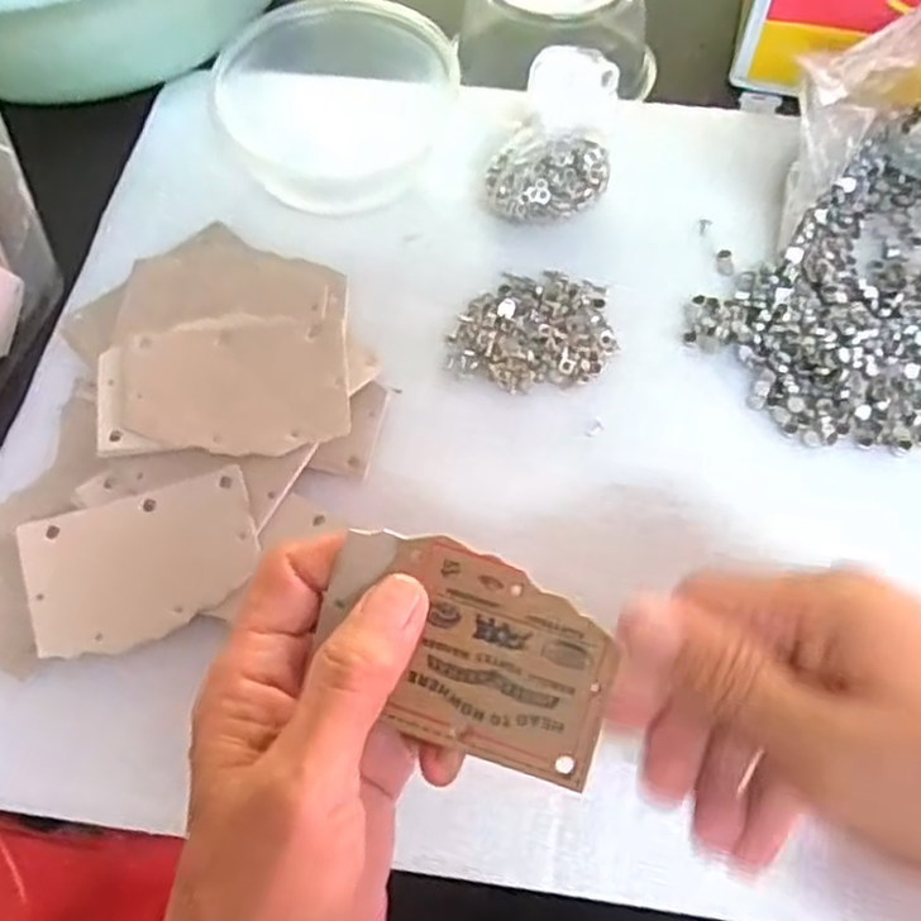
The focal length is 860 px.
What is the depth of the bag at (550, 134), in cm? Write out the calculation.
Opposite edges: (594, 49), (520, 222)
Physical size ≈ 8.6 cm
Size in pixels = √((594 - 520)² + (222 - 49)²) = 188 px
Distance from the camera = focal length · physical size / size in pixels = 860 · 8.6 / 188 = 39.3 cm
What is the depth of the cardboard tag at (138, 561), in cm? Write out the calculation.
Opposite edges: (27, 601), (257, 535)
Physical size ≈ 8.9 cm
Size in pixels = √((257 - 27)² + (601 - 535)²) = 239 px
Distance from the camera = focal length · physical size / size in pixels = 860 · 8.9 / 239 = 32.0 cm
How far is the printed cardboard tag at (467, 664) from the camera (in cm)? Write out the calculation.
Opposite edges: (322, 602), (607, 696)
Physical size ≈ 8.5 cm
Size in pixels = √((607 - 322)² + (696 - 602)²) = 300 px
Distance from the camera = focal length · physical size / size in pixels = 860 · 8.5 / 300 = 24.4 cm
